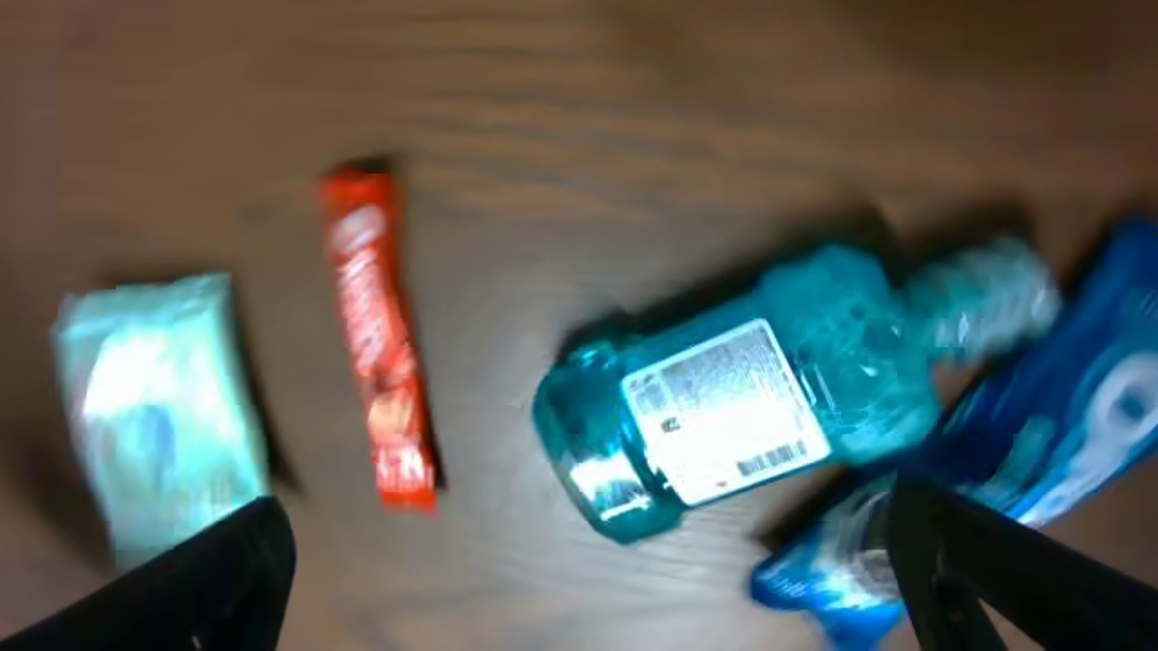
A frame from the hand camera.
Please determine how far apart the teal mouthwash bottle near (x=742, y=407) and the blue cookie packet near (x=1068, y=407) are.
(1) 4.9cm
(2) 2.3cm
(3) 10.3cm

3

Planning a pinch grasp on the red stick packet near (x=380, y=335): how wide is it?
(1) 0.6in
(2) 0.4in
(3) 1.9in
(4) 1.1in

4

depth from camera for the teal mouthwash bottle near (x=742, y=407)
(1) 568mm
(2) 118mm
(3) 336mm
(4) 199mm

4

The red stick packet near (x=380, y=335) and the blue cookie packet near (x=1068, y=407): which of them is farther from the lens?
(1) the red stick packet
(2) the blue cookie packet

1

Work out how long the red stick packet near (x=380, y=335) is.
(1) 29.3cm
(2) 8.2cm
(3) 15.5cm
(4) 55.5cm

3

